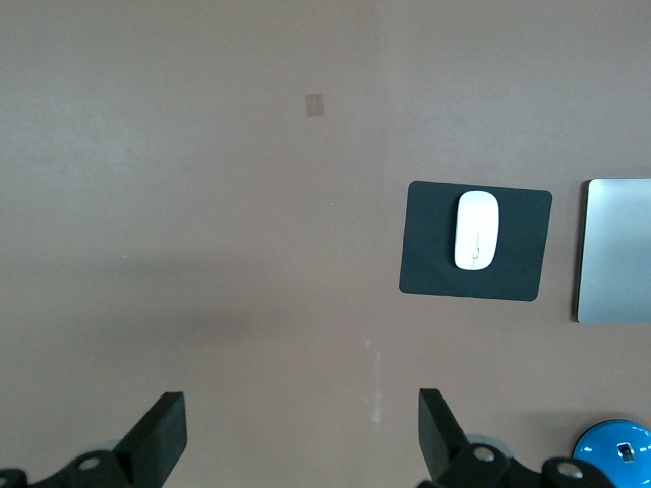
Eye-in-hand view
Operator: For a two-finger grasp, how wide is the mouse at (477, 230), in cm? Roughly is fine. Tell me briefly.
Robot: Width-wise, the mouse at (477, 230) comes in at 6 centimeters.
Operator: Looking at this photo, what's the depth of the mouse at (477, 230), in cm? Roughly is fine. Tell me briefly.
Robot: The distance between the lens and the mouse at (477, 230) is 55 centimeters.
